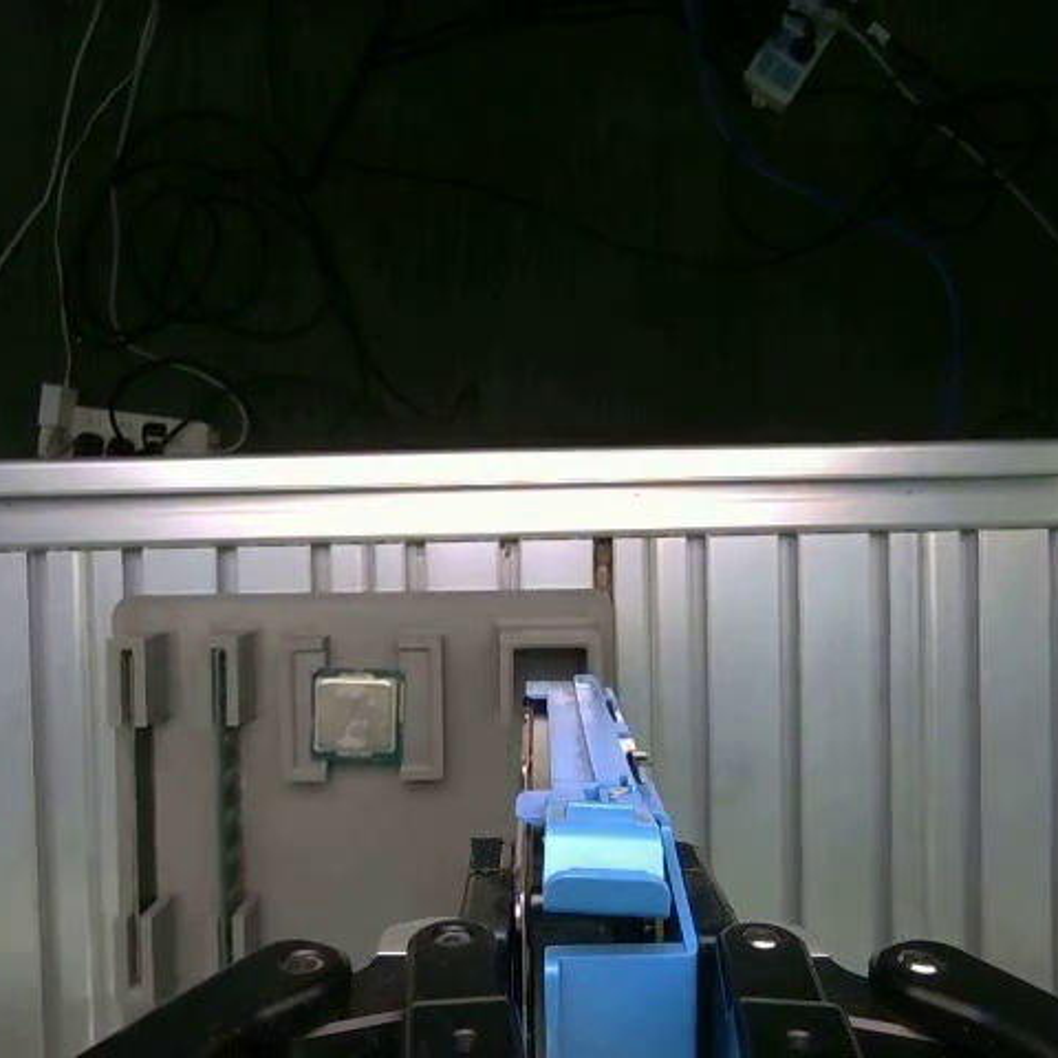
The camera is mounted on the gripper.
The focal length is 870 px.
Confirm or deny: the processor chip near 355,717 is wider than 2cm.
yes
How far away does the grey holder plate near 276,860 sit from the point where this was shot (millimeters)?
359mm
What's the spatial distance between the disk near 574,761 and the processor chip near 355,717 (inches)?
7.6in
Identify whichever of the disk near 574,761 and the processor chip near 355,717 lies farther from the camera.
the processor chip
